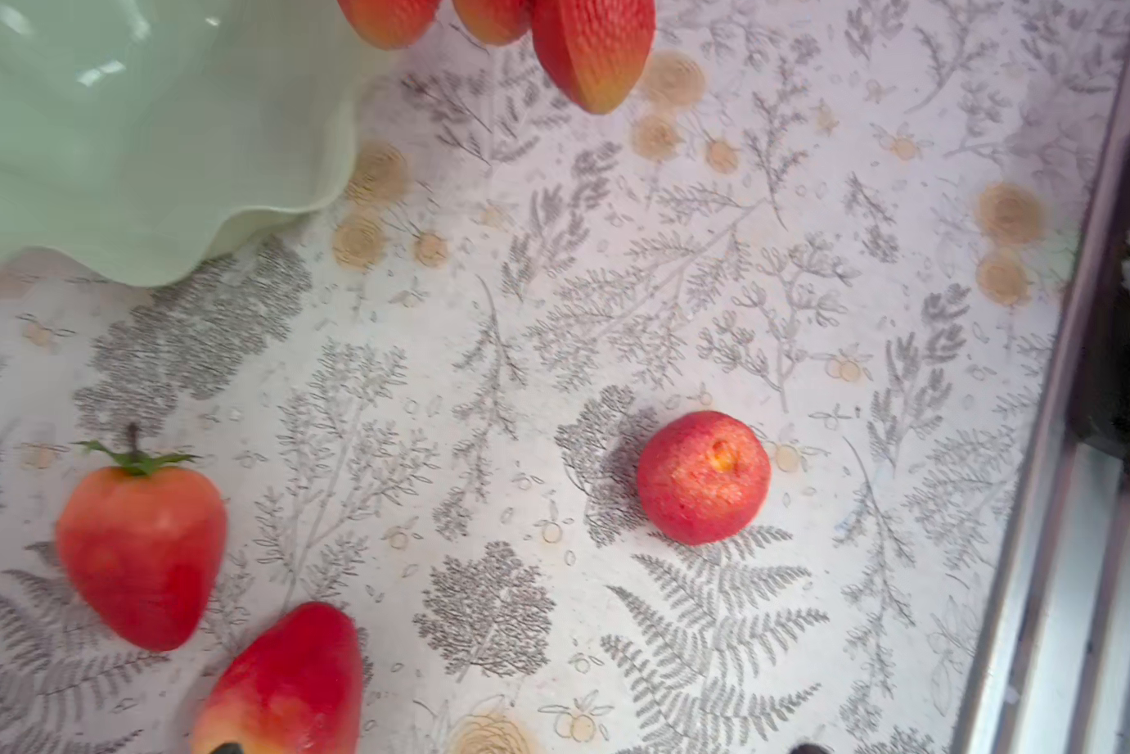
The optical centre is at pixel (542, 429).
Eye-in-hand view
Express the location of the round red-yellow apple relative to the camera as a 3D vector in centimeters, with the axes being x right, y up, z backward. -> 7.2, -0.3, -22.1
